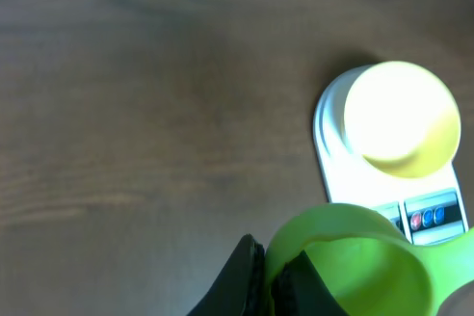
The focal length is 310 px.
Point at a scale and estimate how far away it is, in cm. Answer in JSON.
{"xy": [419, 203], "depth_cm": 35.1}
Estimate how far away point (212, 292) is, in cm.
6.2
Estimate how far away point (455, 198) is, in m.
0.36
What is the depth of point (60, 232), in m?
0.32
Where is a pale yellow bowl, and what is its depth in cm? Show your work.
Pixel: (402, 123)
Edges: (402, 62), (402, 176)
Size in the image = 176 - 62 = 114 px
True size ~ 11.5 cm
Distance from the camera = focal length * true size / size in the image = 310 * 11.5 / 114 = 31.3 cm
